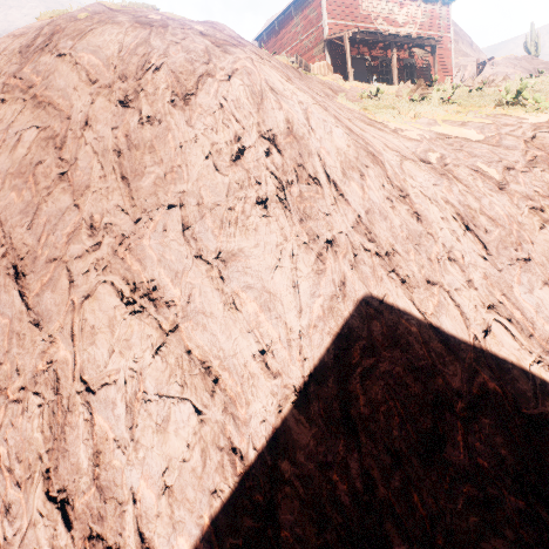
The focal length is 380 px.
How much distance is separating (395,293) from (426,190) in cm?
171

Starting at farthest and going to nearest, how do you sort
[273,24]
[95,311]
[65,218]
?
[273,24]
[65,218]
[95,311]

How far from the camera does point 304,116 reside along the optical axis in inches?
196

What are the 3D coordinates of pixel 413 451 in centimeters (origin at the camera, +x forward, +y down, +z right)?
(367, 161, 129)

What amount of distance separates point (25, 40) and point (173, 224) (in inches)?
209

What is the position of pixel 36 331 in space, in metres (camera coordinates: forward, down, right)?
(3.90, 0.56, -2.41)

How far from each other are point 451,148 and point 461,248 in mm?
2187

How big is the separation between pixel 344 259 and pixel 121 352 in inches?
101

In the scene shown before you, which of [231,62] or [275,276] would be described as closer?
[275,276]

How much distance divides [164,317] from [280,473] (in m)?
1.83

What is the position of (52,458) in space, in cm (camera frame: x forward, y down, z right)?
(345, 157, -193)

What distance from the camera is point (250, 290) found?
4166mm

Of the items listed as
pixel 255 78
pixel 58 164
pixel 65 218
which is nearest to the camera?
pixel 65 218

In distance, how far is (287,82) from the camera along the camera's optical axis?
5451mm

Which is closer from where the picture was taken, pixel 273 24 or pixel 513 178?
pixel 513 178

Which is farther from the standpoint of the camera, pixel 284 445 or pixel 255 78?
pixel 255 78

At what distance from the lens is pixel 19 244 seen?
4.30 m

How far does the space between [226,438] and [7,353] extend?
233 centimetres

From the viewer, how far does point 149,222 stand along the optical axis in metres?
4.31

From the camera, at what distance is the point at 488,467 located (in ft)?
12.0

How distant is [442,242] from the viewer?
4.66 m

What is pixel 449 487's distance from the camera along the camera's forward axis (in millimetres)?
3553

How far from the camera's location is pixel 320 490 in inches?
137
